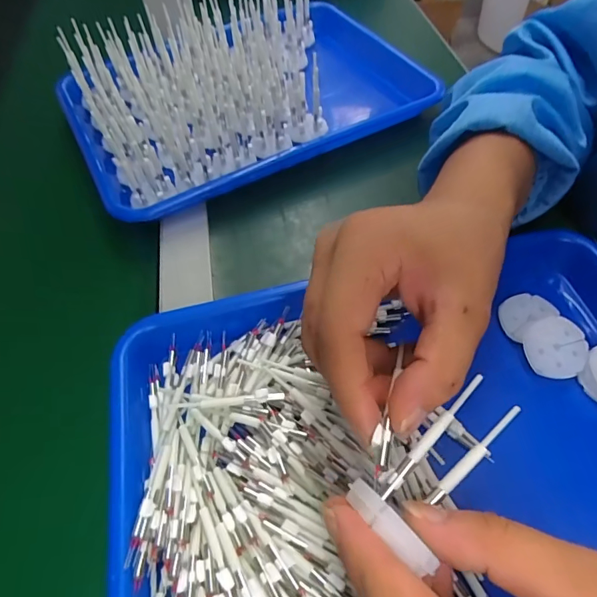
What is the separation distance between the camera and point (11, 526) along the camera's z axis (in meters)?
0.69

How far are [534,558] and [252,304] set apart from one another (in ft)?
0.66

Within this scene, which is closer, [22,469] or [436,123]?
[436,123]

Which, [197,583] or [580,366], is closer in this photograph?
[197,583]

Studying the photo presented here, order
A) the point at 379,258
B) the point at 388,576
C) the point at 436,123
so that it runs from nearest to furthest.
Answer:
the point at 388,576 → the point at 379,258 → the point at 436,123

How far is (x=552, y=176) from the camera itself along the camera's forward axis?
286 millimetres

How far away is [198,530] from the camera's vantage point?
0.712 ft

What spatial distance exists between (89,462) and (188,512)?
640 mm

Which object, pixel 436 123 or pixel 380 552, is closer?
pixel 380 552

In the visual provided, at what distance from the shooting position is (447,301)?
18.7 cm

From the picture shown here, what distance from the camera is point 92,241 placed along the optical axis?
636 mm

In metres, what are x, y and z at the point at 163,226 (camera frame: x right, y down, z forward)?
(-0.111, -0.060, 0.364)

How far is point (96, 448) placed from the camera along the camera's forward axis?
2.497 ft

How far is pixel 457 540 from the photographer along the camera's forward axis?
143 millimetres

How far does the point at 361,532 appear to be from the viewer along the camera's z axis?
0.467 feet

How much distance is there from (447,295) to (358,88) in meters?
0.38

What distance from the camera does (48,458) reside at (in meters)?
0.73

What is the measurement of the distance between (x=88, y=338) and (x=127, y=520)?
0.56 meters

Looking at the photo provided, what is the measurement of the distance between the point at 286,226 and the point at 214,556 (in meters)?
0.24

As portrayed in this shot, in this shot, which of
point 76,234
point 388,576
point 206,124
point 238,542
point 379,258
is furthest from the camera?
point 76,234

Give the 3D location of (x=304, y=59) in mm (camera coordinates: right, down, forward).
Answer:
(8, -268, 485)

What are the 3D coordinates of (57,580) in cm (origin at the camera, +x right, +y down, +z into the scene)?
(-36.6, 42.8, 67.9)

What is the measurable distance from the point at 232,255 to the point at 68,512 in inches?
24.60
